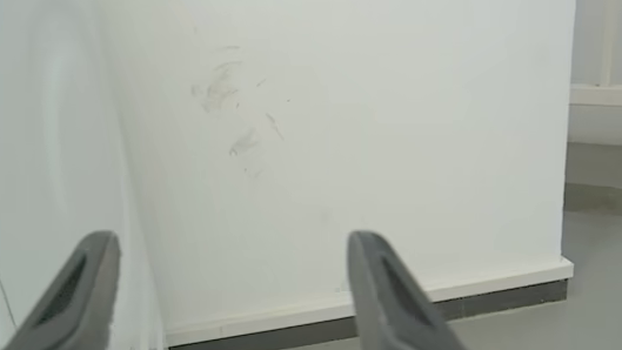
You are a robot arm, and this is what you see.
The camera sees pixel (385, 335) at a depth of 9.1 centimetres.
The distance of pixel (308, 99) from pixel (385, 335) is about 81.6 centimetres.
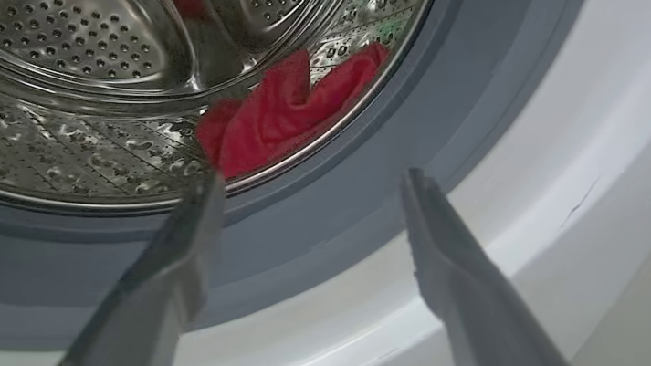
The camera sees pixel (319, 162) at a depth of 28.3 centimetres.
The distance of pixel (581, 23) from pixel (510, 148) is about 6.9 centimetres.
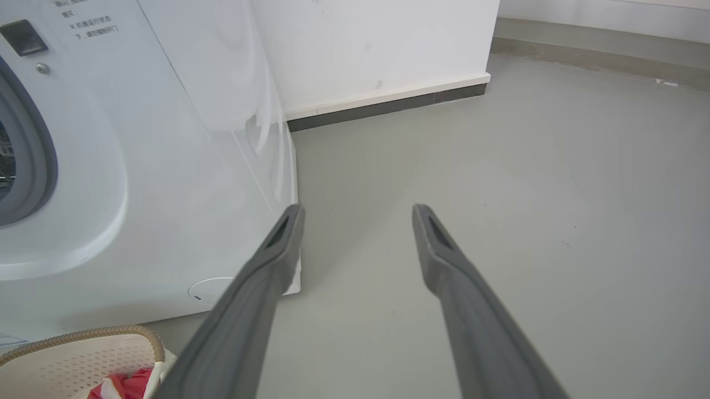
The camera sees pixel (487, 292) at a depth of 7.4 centimetres.
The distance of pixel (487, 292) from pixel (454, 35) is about 93.7 centimetres.
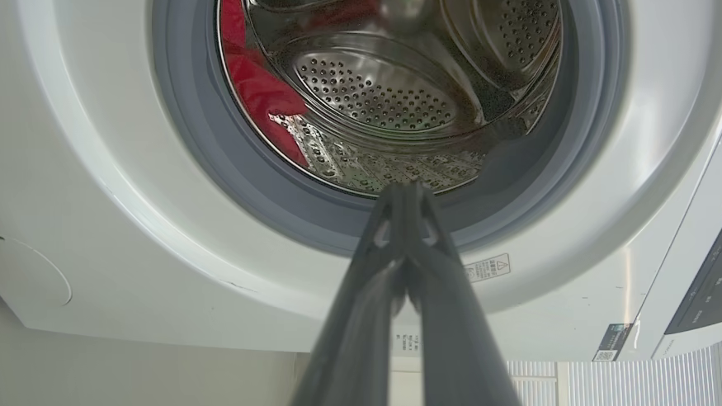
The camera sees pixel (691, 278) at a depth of 34.6 centimetres.
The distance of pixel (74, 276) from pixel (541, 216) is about 47.9 centimetres.
